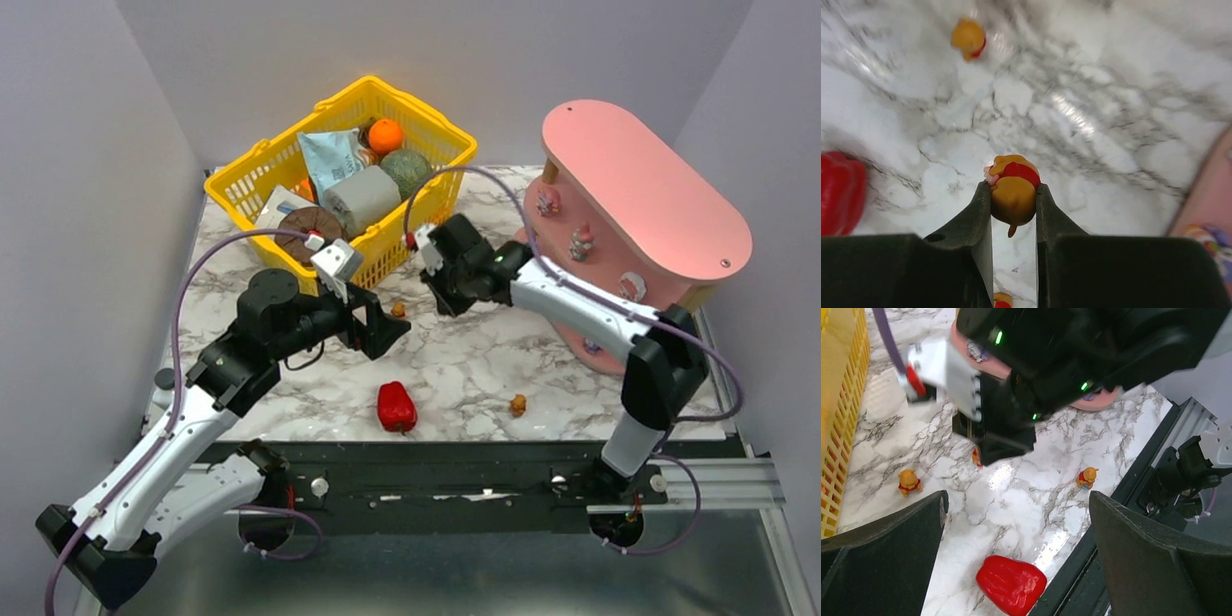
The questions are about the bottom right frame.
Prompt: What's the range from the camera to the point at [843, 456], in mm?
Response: ~354 mm

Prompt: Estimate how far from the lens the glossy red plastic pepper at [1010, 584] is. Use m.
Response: ~0.326 m

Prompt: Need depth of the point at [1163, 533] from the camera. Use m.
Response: ~0.083 m

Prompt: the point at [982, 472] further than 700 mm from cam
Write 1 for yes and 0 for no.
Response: 0

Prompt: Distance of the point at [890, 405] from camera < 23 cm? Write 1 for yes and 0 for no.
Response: 0

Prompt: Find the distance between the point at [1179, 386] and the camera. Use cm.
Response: ~70.5 cm

